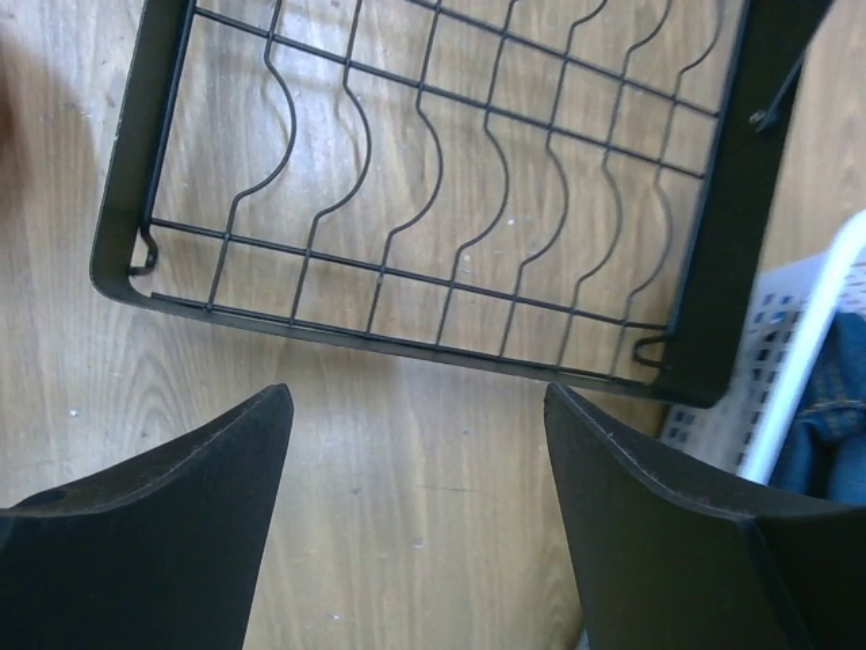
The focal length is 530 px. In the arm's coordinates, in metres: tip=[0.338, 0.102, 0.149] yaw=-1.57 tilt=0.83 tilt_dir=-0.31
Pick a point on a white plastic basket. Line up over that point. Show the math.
White plastic basket: pixel (738, 436)
Going straight down, the gripper lands at: (345, 346)
Error right in the image ≈ 0.177 m
Error up in the image ≈ -0.044 m
Image right, in the arm's axes = (cos(yaw), sin(yaw)) = (cos(-1.57), sin(-1.57)) = (0.001, -1.000)
Image up, in the arm's axes = (-sin(yaw), cos(yaw)) = (1.000, 0.001)
Move = error right × image right + error up × image up = 0.177 × (0.001, -1.000) + (-0.044) × (1.000, 0.001) = (-0.044, -0.177) m
New position = tip + move = (0.338, 0.102) + (-0.044, -0.177) = (0.294, -0.075) m
Length of the move = √((-0.044)² + (-0.177)²) = 0.182 m
Lined up already (within 0.02 m)? 0.182 ≥ 0.02, so no
